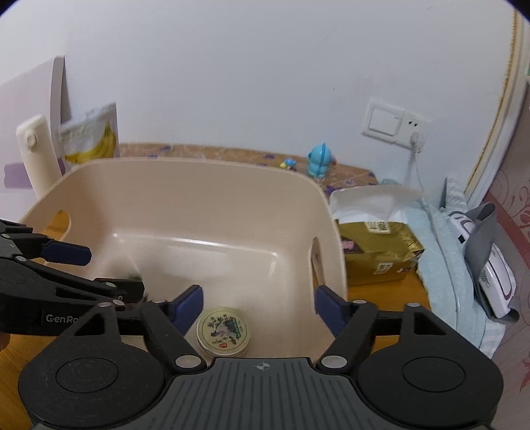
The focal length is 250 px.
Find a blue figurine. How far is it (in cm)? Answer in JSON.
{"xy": [319, 158], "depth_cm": 46.9}
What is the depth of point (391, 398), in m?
0.04
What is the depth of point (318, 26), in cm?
35.8
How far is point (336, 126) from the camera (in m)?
0.51
